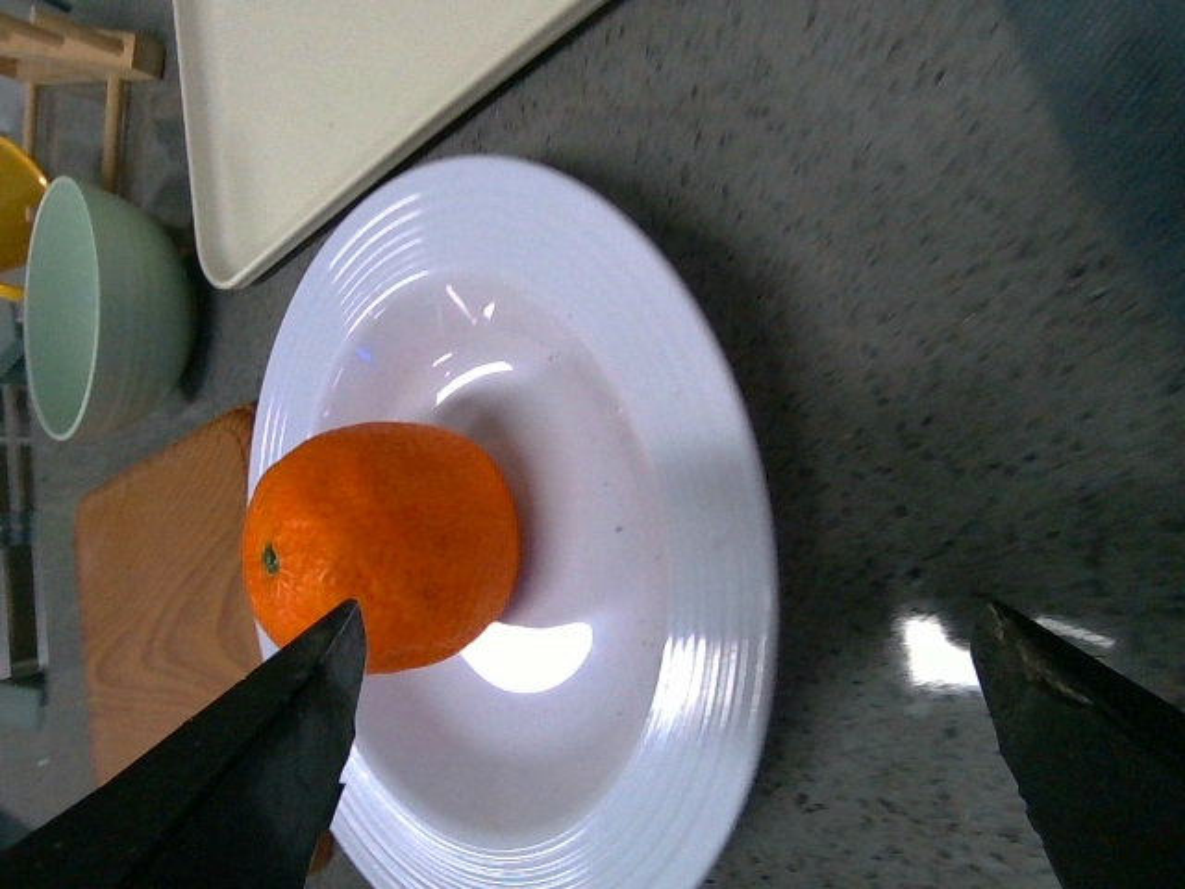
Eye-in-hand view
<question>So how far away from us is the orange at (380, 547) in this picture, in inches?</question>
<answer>Roughly 7.0 inches from the viewpoint.</answer>
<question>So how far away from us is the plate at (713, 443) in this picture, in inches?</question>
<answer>Roughly 6.0 inches from the viewpoint.</answer>
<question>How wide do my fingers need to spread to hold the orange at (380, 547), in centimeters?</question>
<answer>Around 7.4 centimeters, I'd say.</answer>
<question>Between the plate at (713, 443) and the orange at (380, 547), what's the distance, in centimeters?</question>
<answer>Roughly 8.4 centimeters.</answer>
